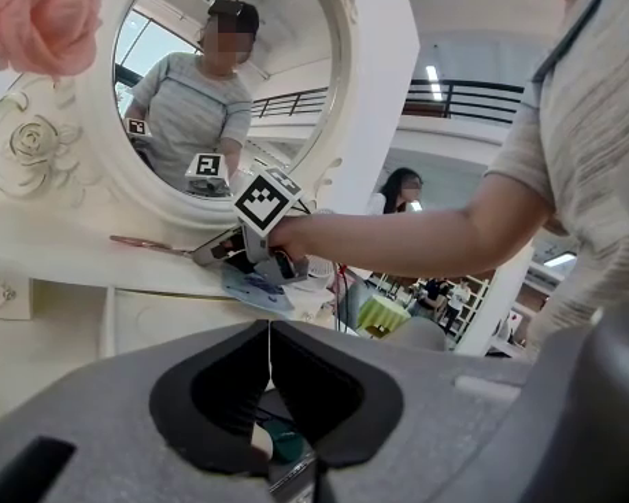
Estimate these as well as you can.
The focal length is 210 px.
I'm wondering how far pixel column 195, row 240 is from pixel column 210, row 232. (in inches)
1.3 in
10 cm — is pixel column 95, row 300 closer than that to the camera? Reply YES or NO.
NO
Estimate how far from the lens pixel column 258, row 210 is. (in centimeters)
24.9 cm
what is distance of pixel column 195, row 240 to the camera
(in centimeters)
33.4 cm
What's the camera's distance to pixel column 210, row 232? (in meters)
0.342 m
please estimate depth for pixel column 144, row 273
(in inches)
8.3 in
